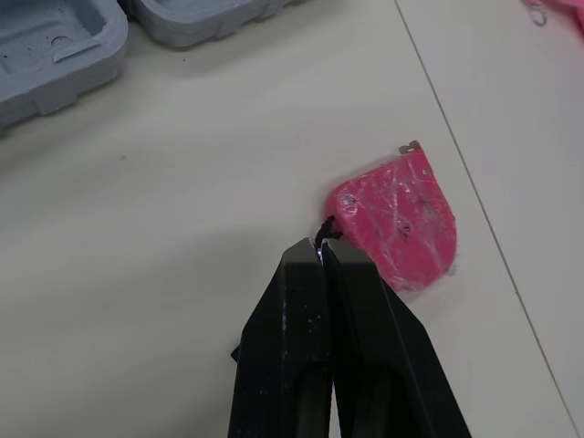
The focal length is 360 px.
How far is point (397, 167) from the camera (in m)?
0.17
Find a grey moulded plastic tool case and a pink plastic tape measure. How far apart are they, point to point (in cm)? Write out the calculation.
Grey moulded plastic tool case: at (54, 41), depth ~ 12.7 cm
Pink plastic tape measure: at (398, 219), depth ~ 16.2 cm
Offset across the image ~ 14.8 cm
Depth offset = 16.2 - 12.7 = 3.5 cm
Straight-line distance = sqrt(offset across the image**2 + depth offset**2) = sqrt(14.8**2 + 3.5**2) = 15.2 cm
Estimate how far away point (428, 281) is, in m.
0.16
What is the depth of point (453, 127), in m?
0.21
